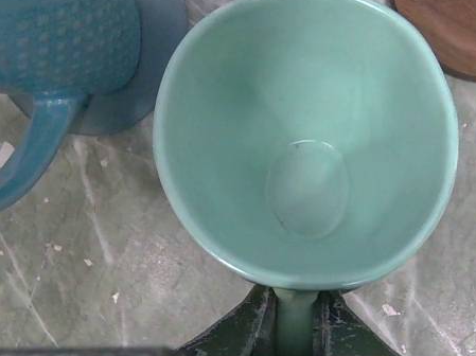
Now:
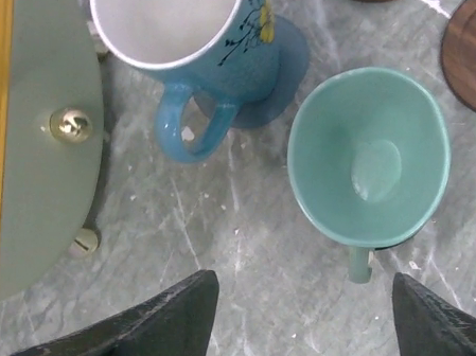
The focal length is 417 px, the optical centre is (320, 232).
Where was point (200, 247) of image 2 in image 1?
[62, 328]
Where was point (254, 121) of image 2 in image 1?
[116, 122]
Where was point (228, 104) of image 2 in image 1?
[57, 99]
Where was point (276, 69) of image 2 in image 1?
[133, 34]
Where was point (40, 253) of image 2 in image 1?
out of view
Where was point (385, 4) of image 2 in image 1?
out of view
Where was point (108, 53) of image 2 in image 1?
out of view
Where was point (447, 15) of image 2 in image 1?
out of view
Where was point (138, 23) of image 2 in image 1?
out of view
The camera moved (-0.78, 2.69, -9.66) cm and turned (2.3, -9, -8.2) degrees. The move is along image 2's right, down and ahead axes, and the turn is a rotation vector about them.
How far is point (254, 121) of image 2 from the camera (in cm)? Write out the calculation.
Same point in image 1: (116, 122)
Lens distortion: small
With the camera's turn undone = (116, 122) rotated by (-2.3, 9, 8.2) degrees = (208, 124)
Shift in x = 208 − 254 = -46 px
Pixels from centre = 208 − 320 = -112 px
Depth = (focal length × move right − pixels from centre × move ahead) / shift = (417 × (-0.78) − (-112) × (-9.66)) / (-46) = (-325.26 − 1081.92) / (-46) = -1407.18 / (-46) = 30.6 cm
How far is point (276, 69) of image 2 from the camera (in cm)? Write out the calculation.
Same point in image 1: (133, 34)
Lens distortion: small
With the camera's turn undone = (133, 34) rotated by (-2.3, 9, 8.2) degrees = (236, 45)
Shift in x = 236 − 276 = -40 px
Pixels from centre = 236 − 320 = -84 px
Depth = (focal length × move right − pixels from centre × move ahead) / shift = (417 × (-0.78) − (-84) × (-9.66)) / (-40) = (-325.26 − 811.44) / (-40) = -1136.7 / (-40) = 28.4 cm
